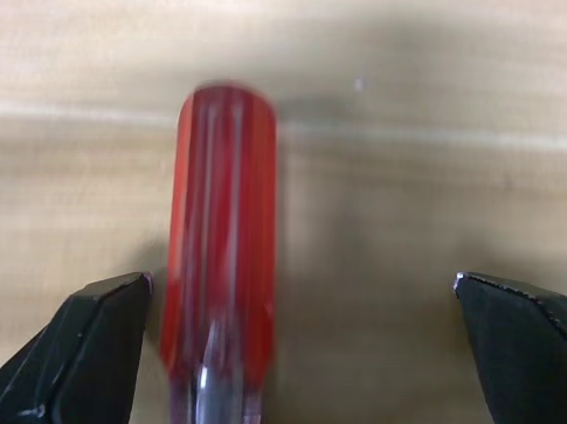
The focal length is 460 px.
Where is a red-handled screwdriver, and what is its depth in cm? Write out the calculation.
Location: (218, 261)
Opposite edges: (167, 279), (274, 281)
Apparent span = sqrt((274 - 167)^2 + (281 - 279)^2) = 107 px
Real span: about 2.1 cm
Depth = focal length * real span / apparent span = 460 * 2.1 / 107 = 9.0 cm
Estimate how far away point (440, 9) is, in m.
0.130
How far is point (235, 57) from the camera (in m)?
0.125
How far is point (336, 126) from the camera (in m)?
0.119
